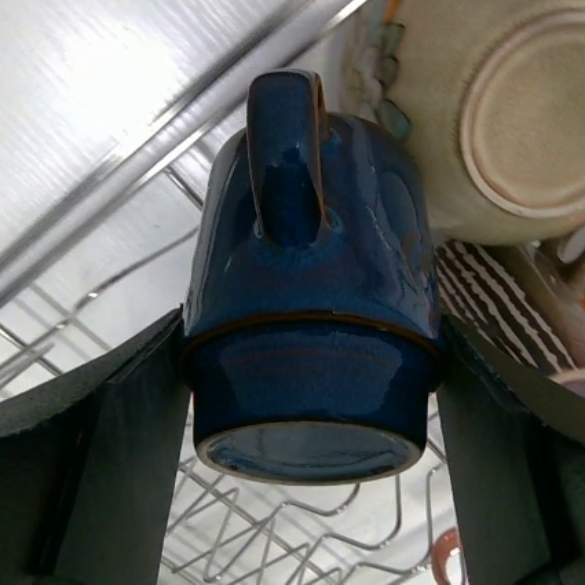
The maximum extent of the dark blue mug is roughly 96mm.
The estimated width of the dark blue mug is 56mm.
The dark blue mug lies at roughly 102mm from the camera.
